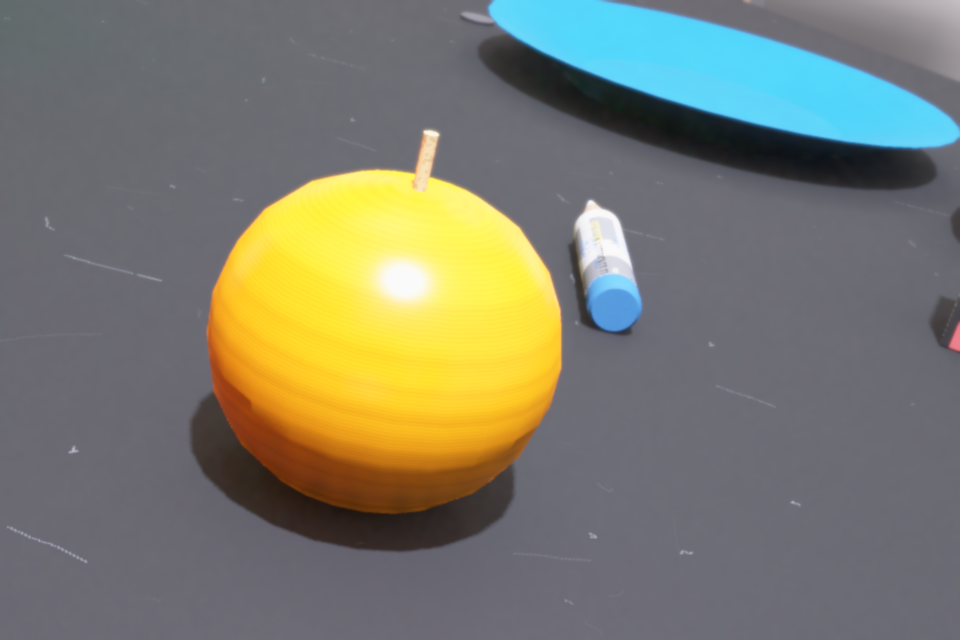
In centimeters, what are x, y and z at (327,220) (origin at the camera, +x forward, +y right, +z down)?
(21.0, -2.5, -1.6)

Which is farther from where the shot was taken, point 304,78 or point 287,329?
point 304,78

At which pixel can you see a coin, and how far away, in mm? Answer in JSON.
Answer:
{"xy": [477, 19], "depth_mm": 675}

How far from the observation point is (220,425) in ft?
0.82

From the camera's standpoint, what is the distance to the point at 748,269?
0.41 m

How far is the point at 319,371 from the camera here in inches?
7.95

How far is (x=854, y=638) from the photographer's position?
0.760 ft

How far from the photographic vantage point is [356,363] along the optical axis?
0.658 ft

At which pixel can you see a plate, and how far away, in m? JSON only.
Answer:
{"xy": [721, 82], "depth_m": 0.659}

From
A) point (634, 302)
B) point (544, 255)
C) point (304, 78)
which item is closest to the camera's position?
point (634, 302)

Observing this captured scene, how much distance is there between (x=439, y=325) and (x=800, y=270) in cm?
24.4

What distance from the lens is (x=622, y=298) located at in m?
0.33

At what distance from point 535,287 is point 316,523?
0.188 ft

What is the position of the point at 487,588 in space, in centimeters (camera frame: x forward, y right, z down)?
(22.0, 0.1, 4.6)

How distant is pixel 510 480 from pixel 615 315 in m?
0.09

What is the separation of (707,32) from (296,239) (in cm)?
53.2

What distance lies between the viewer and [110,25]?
504 millimetres

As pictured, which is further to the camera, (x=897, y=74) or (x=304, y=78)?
(x=897, y=74)

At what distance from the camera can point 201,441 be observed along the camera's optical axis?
0.24m
